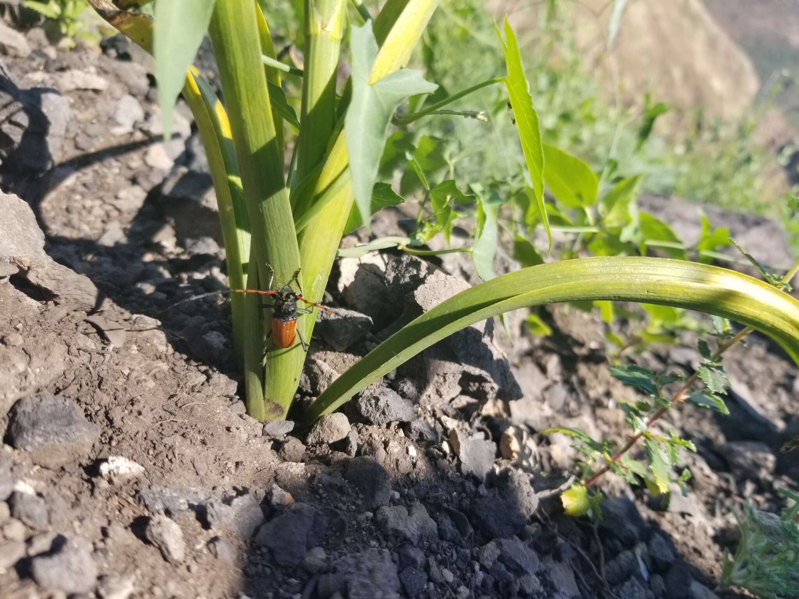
Input: Range to the gray rock at pixel column 458, row 349 in centimetres? Number only.
Output: 28.6
Input: How much is the distance from the gray rock at pixel column 458, row 349 to the red plant stem at pixel column 666, row 408 in centimetres? Number only.
Output: 7.1
